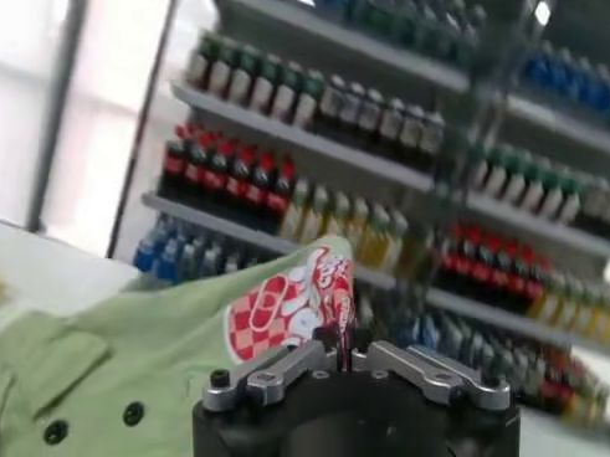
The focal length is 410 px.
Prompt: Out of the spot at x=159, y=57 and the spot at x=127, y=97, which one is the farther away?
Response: The spot at x=127, y=97

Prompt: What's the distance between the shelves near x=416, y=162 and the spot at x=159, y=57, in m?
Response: Approximately 0.85 meters

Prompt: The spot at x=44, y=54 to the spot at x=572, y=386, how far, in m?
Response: Approximately 2.48 meters

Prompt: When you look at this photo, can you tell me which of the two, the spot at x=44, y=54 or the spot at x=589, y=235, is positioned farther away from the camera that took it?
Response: The spot at x=44, y=54

